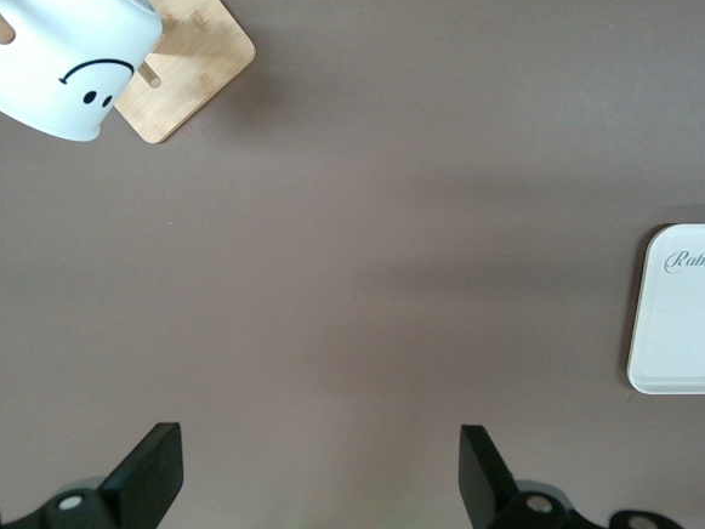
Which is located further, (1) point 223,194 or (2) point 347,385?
(2) point 347,385

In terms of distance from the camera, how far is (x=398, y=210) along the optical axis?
0.55 meters

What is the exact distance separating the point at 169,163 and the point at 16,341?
12.32 inches

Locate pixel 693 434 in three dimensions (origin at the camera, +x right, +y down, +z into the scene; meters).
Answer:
(0.459, 0.230, 0.625)

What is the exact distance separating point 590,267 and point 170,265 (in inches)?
20.07

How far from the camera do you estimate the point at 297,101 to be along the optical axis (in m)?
0.52

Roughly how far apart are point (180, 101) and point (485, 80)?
1.102ft

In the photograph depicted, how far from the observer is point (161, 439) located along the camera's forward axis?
0.14m

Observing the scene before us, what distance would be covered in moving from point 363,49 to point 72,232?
1.319 ft

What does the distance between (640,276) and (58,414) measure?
30.30 inches

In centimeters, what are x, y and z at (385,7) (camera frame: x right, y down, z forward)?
(3.5, -27.2, 50.0)

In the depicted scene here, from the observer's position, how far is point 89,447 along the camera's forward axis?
2.078 ft

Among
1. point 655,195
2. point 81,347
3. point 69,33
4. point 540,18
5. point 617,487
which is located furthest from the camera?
point 617,487

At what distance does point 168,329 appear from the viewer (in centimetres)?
59.0

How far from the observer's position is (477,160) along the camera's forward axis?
538mm

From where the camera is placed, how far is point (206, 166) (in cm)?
54.1

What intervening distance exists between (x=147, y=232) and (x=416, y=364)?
0.37 meters

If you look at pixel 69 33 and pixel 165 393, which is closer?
pixel 69 33

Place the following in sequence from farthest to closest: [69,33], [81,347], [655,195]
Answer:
[81,347]
[655,195]
[69,33]

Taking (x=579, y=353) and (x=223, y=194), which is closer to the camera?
(x=223, y=194)

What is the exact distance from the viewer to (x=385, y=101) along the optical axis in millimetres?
523

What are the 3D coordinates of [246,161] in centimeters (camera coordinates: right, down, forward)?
(-12.1, -11.7, 53.9)

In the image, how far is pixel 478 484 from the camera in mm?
126
